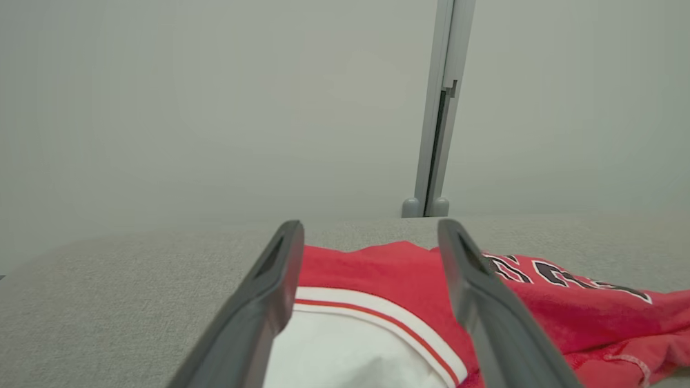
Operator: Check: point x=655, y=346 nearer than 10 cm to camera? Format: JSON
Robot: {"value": false}
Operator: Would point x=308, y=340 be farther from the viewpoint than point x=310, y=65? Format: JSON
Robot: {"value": false}
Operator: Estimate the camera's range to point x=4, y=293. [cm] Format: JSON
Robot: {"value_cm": 34.3}
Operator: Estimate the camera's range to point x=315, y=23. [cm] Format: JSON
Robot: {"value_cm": 62.4}
